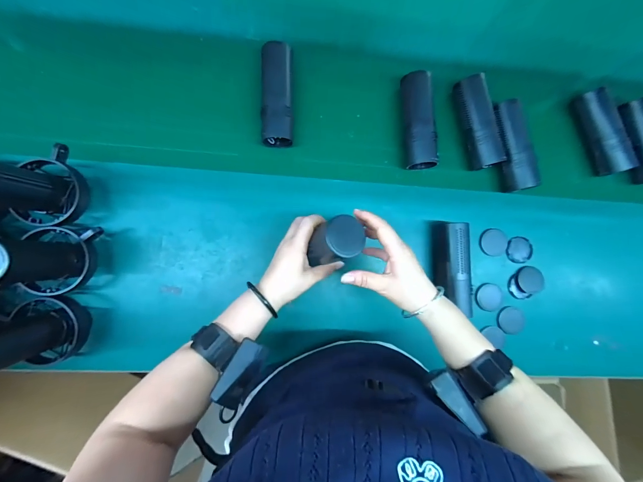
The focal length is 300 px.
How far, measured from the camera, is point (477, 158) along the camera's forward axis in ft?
1.78

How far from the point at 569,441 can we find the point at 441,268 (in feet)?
0.92

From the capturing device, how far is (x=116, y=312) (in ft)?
1.65

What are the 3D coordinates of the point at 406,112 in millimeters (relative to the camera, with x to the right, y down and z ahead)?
(154, -231, 533)

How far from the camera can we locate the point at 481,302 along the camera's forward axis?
55.1cm

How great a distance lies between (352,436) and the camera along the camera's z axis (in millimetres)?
191

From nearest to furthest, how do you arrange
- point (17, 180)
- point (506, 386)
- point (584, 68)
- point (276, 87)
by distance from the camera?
point (506, 386), point (17, 180), point (276, 87), point (584, 68)

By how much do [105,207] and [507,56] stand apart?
1.82 meters

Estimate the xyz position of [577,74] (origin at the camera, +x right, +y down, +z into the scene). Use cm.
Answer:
(99.4, -64.9, 114.9)

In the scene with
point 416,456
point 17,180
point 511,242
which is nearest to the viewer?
point 416,456

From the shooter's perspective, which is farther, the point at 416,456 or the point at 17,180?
the point at 17,180

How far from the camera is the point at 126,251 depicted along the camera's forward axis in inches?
19.73

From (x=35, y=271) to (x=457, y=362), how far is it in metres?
0.62

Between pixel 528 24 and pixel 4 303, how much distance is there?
2016mm

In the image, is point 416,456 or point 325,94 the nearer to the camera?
point 416,456

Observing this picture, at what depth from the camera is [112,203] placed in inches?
19.95

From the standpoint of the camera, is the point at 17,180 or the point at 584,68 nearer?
the point at 17,180

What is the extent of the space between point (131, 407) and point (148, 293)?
255 mm

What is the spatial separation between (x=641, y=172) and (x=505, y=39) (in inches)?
48.68

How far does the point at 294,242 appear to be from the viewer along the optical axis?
0.39 meters

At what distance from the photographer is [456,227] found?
0.51 meters

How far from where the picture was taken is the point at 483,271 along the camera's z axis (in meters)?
0.56

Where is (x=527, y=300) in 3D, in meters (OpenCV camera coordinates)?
(0.390, 0.113, 0.560)
